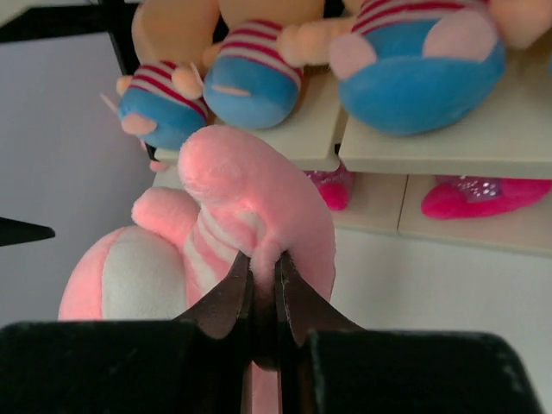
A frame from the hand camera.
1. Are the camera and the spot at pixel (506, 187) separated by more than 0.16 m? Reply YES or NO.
YES.
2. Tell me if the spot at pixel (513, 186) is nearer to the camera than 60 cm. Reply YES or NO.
YES.
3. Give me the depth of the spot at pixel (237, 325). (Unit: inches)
The spot at pixel (237, 325) sits about 2.8 in away.
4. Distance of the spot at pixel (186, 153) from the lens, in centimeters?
The depth is 13.1 cm.
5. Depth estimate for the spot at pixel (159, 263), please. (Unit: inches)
I'd say 6.5 in.
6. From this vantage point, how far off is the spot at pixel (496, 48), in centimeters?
The spot at pixel (496, 48) sits about 16.5 cm away.
